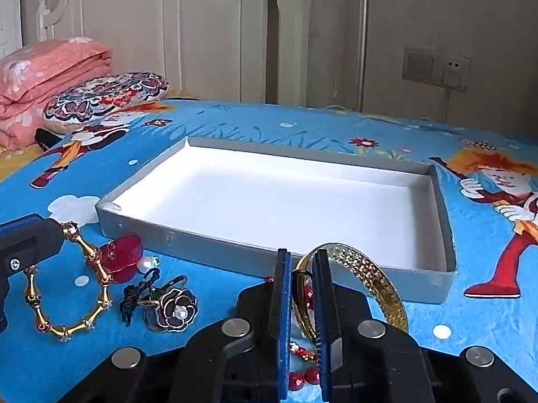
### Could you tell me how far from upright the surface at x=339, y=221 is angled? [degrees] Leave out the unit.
89

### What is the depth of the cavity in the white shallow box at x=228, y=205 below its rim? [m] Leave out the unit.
0.028

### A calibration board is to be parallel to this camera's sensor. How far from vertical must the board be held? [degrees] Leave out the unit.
32

